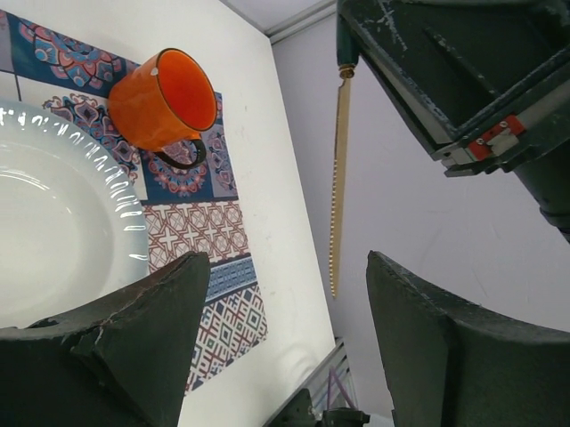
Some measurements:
Operator: Someone directly behind the camera, looking where it looks, wants to face the orange cup. Should they turn left or right?
Robot: left
Operator: Suppose a sheet of paper hides the photo's right half. Would most of the orange cup be hidden?
Robot: no
Operator: Which border of the image, right or left, is nearer to the plate at (x=74, y=237)?
Robot: left
